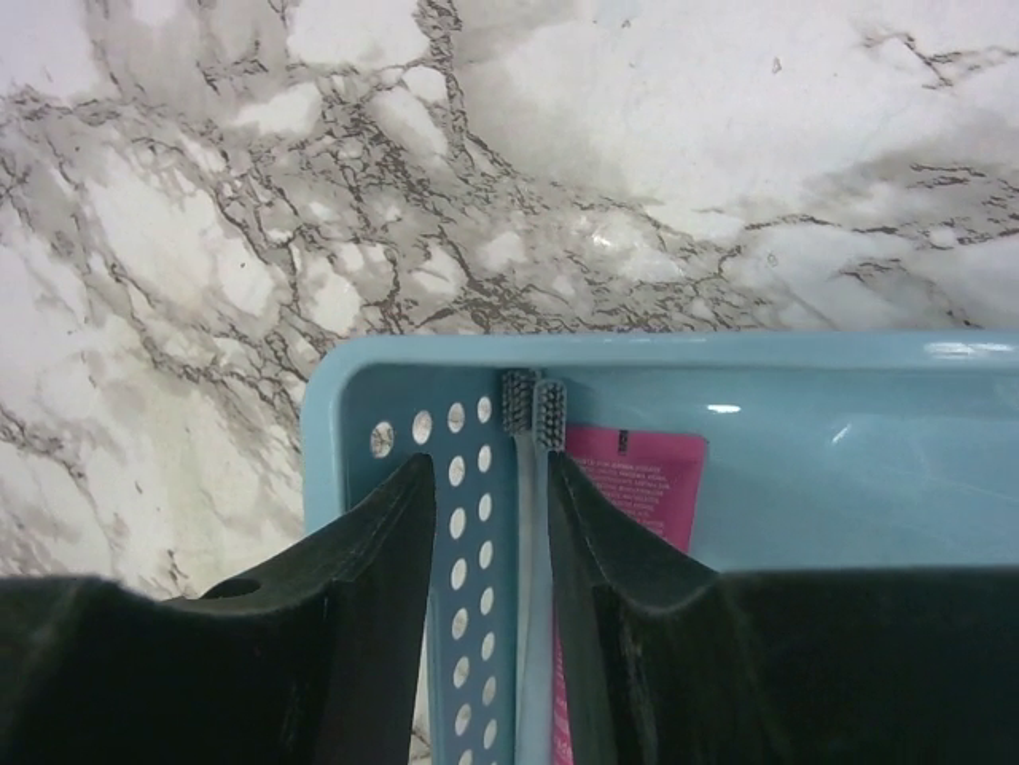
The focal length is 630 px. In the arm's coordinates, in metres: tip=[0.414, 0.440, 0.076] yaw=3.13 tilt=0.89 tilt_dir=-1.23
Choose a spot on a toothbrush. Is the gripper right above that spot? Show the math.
Toothbrush: pixel (550, 391)
Going straight down, the gripper lands at: (554, 442)
Gap right in the image ≈ 0.000 m
Gap up in the image ≈ 0.016 m
Image right, in the arm's axes = (cos(yaw), sin(yaw)) = (cos(3.13), sin(3.13)) = (-1.000, 0.012)
Image up, in the arm's axes = (-sin(yaw), cos(yaw)) = (-0.012, -1.000)
Move = gap right × image right + gap up × image up = 0.000 × (-1.000, 0.012) + 0.016 × (-0.012, -1.000) = (0.000, -0.016) m
Target = tip + move = (0.414, 0.440) + (0.000, -0.016) = (0.414, 0.424) m
Length of the move = √(0.000² + (-0.016)²) = 0.016 m
Lined up (within 0.02 m)? 0.016 < 0.02, so yes
